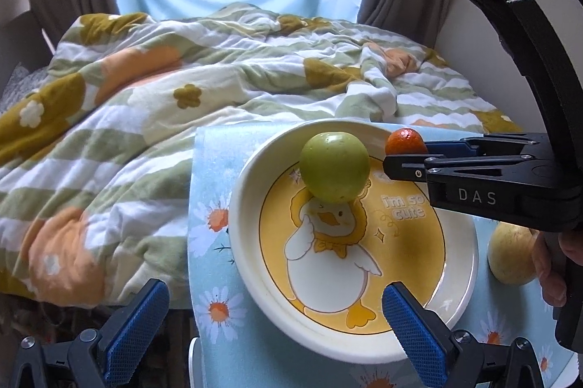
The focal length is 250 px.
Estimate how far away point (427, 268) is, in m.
0.180
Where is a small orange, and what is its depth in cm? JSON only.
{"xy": [405, 140], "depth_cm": 17.2}
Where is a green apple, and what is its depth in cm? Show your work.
Location: (334, 161)
Opposite edges: (334, 132), (334, 202)
Size in the image = 202 - 132 = 70 px
Actual size ~ 5.3 cm
Distance = focal length * actual size / size in the image = 250 * 5.3 / 70 = 18.9 cm
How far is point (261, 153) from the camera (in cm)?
19.0
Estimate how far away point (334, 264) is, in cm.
18.1
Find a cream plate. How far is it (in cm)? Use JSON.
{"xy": [316, 265], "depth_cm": 18.0}
